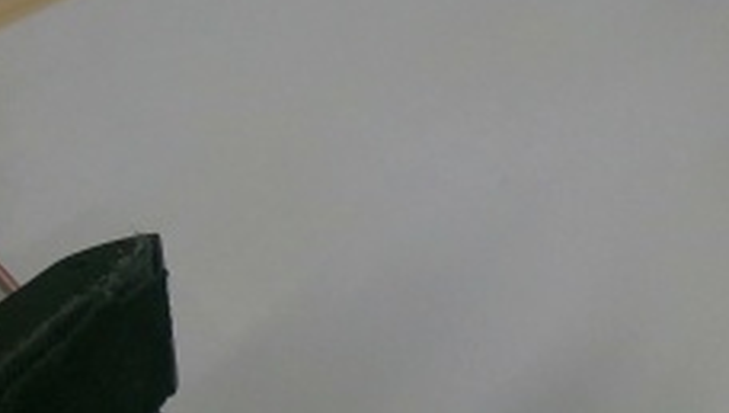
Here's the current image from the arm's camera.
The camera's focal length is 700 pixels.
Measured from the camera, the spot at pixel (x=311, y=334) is 23 centimetres away.
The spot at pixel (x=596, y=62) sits 32 centimetres from the camera.
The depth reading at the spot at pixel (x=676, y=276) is 24 centimetres.
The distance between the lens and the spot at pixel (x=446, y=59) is 32 centimetres.
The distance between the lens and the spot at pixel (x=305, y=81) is 32 centimetres.
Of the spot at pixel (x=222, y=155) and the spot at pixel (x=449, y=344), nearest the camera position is the spot at pixel (x=449, y=344).
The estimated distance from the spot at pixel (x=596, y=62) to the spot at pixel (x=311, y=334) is 19 centimetres.
